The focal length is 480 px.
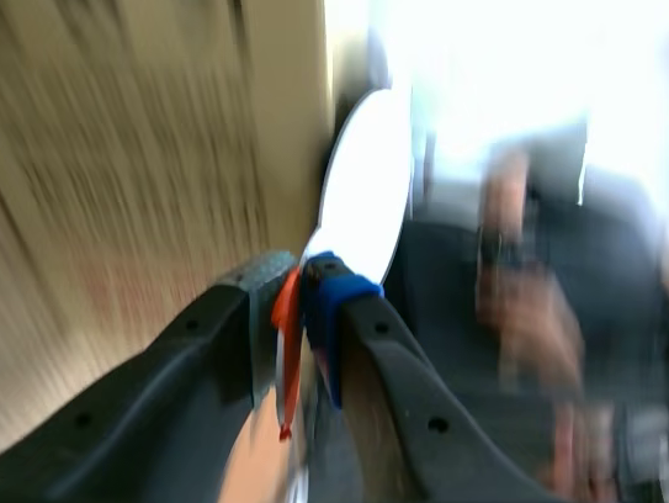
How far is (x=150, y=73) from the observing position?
118 mm

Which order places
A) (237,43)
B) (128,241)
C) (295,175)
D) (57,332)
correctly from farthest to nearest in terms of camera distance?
1. (57,332)
2. (128,241)
3. (295,175)
4. (237,43)

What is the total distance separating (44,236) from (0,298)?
0.082 ft

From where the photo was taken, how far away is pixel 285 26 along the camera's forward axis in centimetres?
10.5

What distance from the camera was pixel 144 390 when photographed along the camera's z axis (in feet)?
0.221

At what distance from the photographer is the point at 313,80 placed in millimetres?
112

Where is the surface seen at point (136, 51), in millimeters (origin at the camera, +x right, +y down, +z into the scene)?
(-47, -47, 115)

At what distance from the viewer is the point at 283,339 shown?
10.4 cm

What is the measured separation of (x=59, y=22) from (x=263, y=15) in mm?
50

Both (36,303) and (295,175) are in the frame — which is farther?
(36,303)

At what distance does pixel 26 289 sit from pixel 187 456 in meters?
0.124

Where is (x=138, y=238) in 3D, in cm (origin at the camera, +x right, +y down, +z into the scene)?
(-6.5, -0.4, 16.1)

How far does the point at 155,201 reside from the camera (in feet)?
0.485

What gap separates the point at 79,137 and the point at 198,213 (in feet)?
0.126

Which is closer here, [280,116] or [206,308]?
[206,308]

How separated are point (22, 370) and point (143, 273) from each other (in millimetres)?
53

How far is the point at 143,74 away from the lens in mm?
119

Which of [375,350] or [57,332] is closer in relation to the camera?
[375,350]

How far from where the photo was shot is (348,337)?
0.090m

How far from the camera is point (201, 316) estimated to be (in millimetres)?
88

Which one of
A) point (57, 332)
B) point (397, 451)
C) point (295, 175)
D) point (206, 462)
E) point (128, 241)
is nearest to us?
point (397, 451)

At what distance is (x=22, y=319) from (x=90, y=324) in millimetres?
39

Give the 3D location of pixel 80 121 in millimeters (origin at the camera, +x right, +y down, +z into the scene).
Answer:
(-69, -35, 132)
